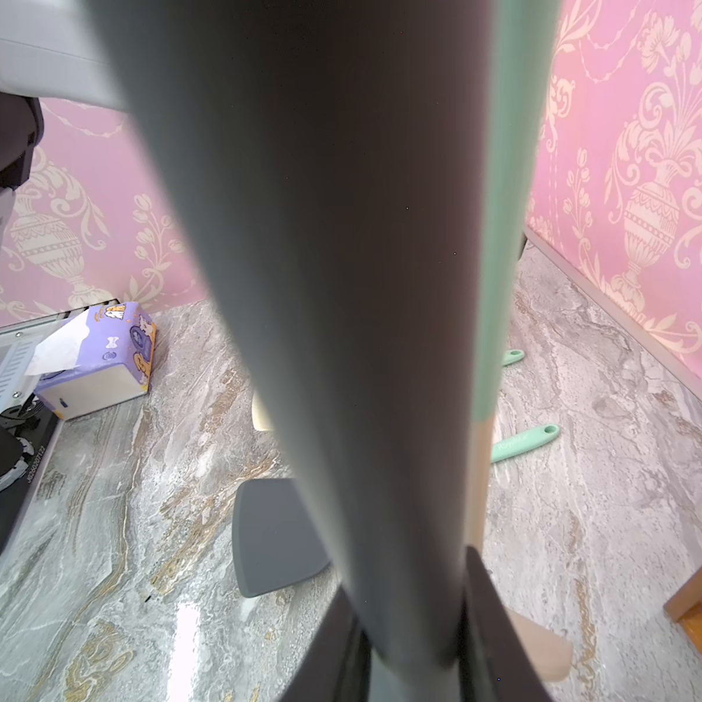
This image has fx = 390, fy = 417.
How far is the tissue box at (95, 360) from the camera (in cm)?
49.3
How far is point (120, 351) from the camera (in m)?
0.48
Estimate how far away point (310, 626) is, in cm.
31.3
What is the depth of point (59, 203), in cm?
56.5
